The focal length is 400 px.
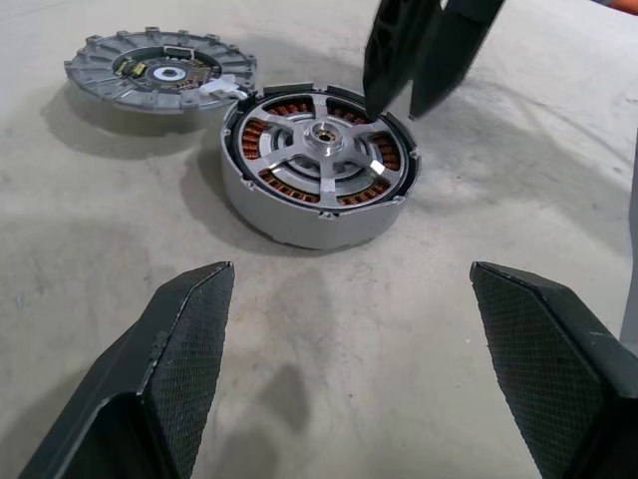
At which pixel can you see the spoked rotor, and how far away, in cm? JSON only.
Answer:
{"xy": [321, 152], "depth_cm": 18.3}

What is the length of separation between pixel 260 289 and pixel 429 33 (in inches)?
4.81

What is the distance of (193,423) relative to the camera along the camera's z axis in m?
0.073

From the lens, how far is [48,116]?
8.02 inches

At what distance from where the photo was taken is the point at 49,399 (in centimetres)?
12.6

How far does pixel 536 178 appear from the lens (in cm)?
24.7

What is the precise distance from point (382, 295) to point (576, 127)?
23.8 centimetres

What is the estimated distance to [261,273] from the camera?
6.59 inches

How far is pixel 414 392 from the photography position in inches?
5.83

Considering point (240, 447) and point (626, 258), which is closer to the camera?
point (240, 447)

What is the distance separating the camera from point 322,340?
15.5cm

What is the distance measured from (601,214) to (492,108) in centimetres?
10.7

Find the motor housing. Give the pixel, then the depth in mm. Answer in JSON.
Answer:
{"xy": [317, 175], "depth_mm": 177}

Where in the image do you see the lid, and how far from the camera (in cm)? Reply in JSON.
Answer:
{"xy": [160, 70], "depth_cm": 20.5}

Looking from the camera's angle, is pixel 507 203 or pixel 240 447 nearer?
pixel 240 447

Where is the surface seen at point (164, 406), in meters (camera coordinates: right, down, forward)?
(-0.024, 0.026, 0.062)

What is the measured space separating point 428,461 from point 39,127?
233mm

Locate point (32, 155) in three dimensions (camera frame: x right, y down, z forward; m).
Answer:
(-0.137, -0.041, 0.186)

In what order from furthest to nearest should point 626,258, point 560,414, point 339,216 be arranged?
point 626,258 → point 339,216 → point 560,414

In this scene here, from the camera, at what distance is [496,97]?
0.983 feet
